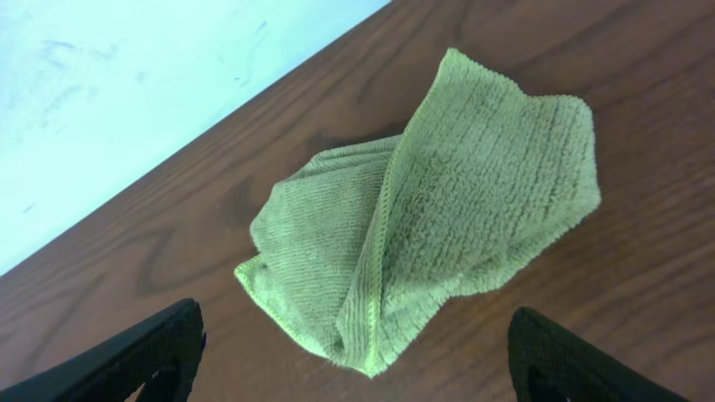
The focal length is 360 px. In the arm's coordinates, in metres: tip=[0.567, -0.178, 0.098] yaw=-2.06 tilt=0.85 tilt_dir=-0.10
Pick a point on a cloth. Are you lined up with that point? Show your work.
Cloth: at (416, 213)
Going straight down, the gripper lands at: (423, 330)
Gap right in the image ≈ 0.006 m
Gap up in the image ≈ 0.047 m
Image right, in the arm's axes = (cos(yaw), sin(yaw)) = (cos(-2.06), sin(-2.06)) = (-0.470, -0.883)
Image up, in the arm's axes = (-sin(yaw), cos(yaw)) = (0.883, -0.470)
Move = gap right × image right + gap up × image up = 0.006 × (-0.470, -0.883) + 0.047 × (0.883, -0.470) = (0.039, -0.027) m
New position = tip + move = (0.567, -0.178) + (0.039, -0.027) = (0.606, -0.205) m
Distance to move = √(0.039² + (-0.027)²) = 0.047 m
Lined up (within 0.02 m)? 0.047 ≥ 0.02, so no
